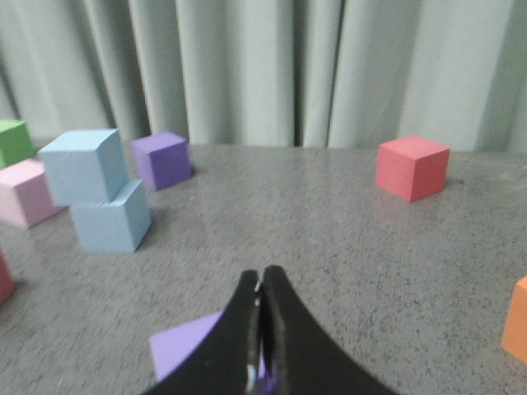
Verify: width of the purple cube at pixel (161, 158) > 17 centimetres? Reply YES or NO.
NO
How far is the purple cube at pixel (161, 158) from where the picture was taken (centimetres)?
roughly 57.3 centimetres
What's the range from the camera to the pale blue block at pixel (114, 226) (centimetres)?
roughly 44.1 centimetres
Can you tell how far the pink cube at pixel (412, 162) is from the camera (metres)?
roughly 0.493 metres
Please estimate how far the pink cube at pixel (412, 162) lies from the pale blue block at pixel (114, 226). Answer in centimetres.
roughly 35.4 centimetres
